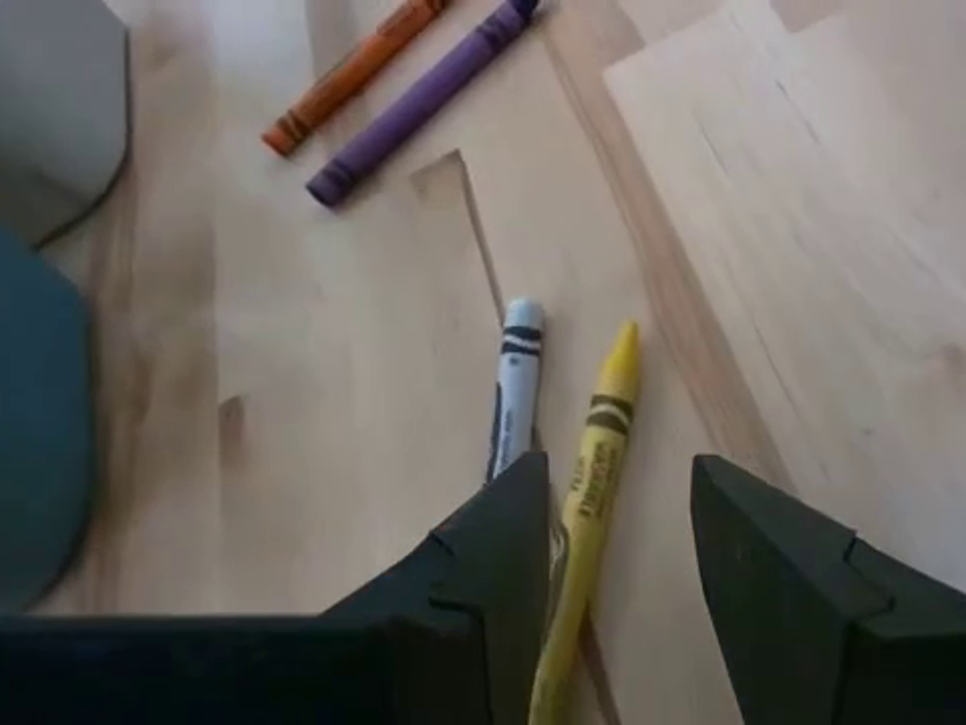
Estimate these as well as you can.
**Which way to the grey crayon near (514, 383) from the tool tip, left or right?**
left

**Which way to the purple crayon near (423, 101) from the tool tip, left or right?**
left

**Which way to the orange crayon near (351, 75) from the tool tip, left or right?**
left

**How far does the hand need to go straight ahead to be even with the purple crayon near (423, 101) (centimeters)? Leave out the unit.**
10.7

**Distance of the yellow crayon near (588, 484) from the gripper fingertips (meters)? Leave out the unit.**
0.016

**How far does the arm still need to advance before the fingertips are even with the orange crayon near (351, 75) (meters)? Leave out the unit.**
0.128

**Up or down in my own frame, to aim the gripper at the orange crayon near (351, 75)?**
up

